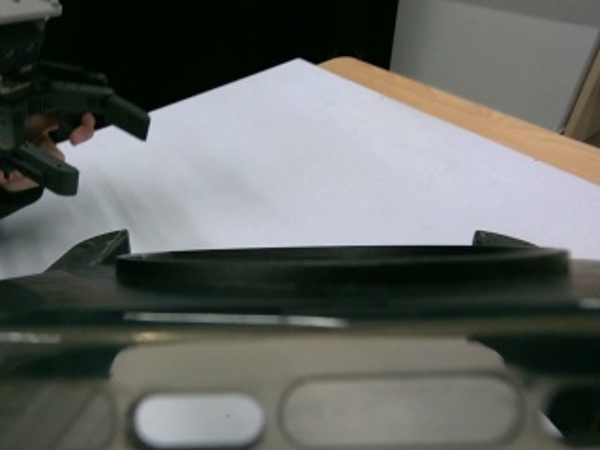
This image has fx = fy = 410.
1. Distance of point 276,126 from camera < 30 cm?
no
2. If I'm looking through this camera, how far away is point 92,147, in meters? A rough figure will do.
0.51 m from the camera.
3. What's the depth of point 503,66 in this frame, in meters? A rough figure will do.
Close to 1.45 m.
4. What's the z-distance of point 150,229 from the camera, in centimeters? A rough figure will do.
Close to 39 cm.
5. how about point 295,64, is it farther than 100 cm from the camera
no
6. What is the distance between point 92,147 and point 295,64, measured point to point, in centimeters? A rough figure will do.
Straight line: 35 cm.
